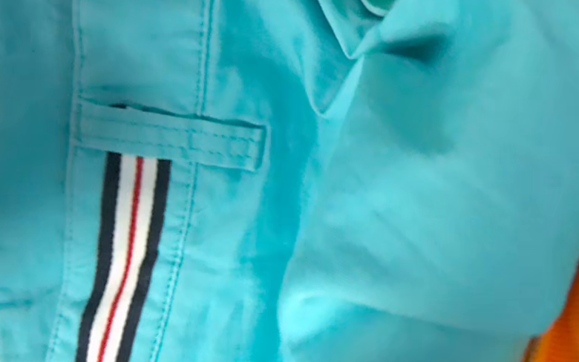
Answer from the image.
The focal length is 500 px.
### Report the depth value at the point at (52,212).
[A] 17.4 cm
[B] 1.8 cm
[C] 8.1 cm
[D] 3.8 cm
[A] 17.4 cm

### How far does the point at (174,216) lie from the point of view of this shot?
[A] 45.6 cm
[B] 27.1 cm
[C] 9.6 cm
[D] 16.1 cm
[D] 16.1 cm

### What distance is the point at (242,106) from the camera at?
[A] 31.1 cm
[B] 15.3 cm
[B] 15.3 cm

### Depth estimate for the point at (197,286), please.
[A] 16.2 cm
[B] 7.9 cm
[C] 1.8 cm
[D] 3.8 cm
[A] 16.2 cm

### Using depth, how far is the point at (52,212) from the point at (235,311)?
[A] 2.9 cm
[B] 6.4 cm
[B] 6.4 cm

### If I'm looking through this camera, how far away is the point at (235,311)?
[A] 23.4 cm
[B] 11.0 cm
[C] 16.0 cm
[C] 16.0 cm

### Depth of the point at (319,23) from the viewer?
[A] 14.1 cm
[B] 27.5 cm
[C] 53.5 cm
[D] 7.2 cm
[A] 14.1 cm

